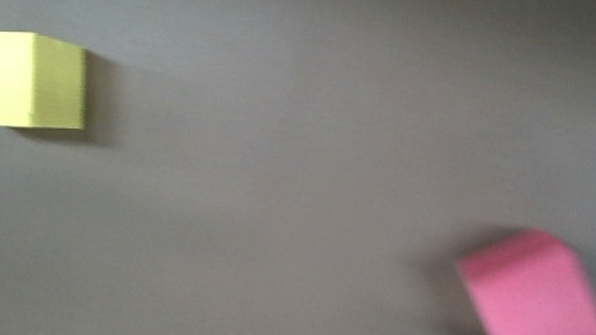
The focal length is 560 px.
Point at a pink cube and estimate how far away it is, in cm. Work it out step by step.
Position in the image: (534, 302)
Edges: (482, 325), (586, 278)
Apparent size = sqrt((586 - 482)**2 + (325 - 278)**2) = 114 px
Actual size ~ 6.5 cm
Distance = focal length * actual size / apparent size = 560 * 6.5 / 114 = 31.9 cm
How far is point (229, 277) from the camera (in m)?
0.402
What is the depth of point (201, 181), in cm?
40.1
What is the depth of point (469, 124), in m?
0.380
